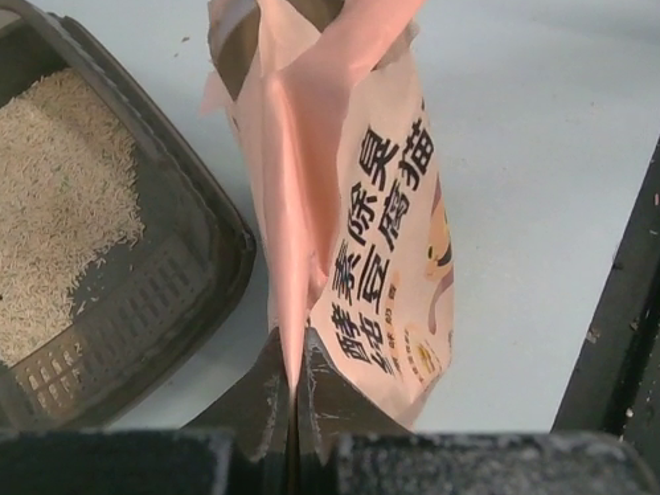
**distance from camera to the spot at (579,262)?**
The spot at (579,262) sits about 407 millimetres away.

**The spot at (136,86) is further than the spot at (324,380) by how much?**
Around 320 millimetres deeper.

**How far from the camera would you say the spot at (16,5) is?**
It's about 406 millimetres away.

**Given the spot at (39,323) and the spot at (326,179), return the one closer to the camera.**
Closer: the spot at (326,179)

**Please give distance of the spot at (136,86) from the spot at (16,5).**
Around 110 millimetres.

**At what distance from the camera does the spot at (306,139) appear?**
Roughly 128 millimetres.

**how far away is the spot at (579,262) from the spot at (324,380)**
They're about 359 millimetres apart.

**Report the point-to-point distance between the spot at (39,323) and the spot at (326,179).**
I'd say 406 millimetres.

